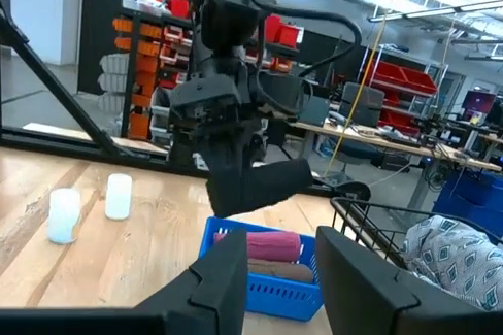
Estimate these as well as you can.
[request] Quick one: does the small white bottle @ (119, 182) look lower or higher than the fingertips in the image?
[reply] higher
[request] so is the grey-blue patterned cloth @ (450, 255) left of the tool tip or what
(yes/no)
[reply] no
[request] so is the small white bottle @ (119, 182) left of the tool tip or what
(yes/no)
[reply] yes
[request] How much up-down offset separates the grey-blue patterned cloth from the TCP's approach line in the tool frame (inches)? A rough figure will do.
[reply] down 6 inches
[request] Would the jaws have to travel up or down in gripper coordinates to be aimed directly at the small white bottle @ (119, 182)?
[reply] down
